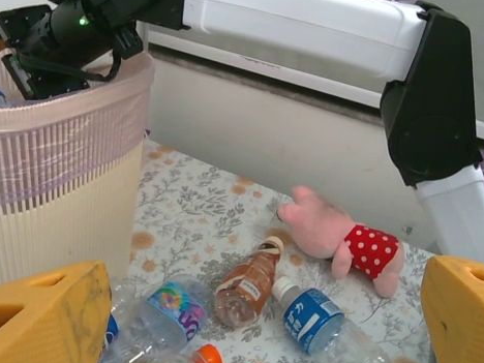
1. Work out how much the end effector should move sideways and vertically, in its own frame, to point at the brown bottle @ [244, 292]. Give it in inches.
0.8 inches to the left / 12.2 inches down.
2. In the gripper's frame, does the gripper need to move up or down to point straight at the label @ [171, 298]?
Down.
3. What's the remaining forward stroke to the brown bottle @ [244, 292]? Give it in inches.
11.1 inches.
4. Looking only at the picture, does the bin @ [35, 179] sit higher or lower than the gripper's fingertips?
Higher.
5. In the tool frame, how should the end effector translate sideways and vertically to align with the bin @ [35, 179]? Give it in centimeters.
19.4 centimeters to the left / 11.6 centimeters down.
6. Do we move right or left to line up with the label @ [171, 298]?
Left.
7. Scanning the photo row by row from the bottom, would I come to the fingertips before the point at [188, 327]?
No.
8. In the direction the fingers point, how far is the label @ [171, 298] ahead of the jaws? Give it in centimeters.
26.9 centimeters.
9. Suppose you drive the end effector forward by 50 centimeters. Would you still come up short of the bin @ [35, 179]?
No.
